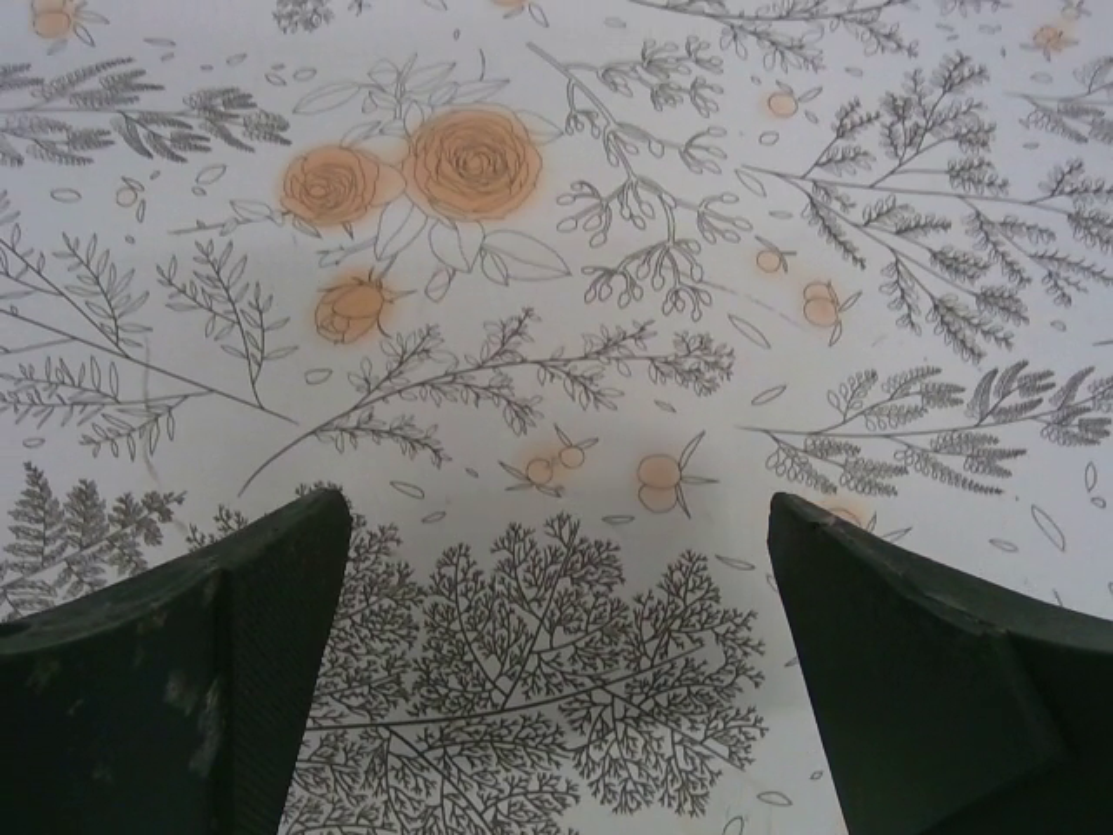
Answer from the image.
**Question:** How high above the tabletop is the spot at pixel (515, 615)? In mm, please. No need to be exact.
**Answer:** 0 millimeters.

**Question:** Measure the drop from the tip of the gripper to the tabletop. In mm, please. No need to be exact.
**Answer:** 22 millimeters.

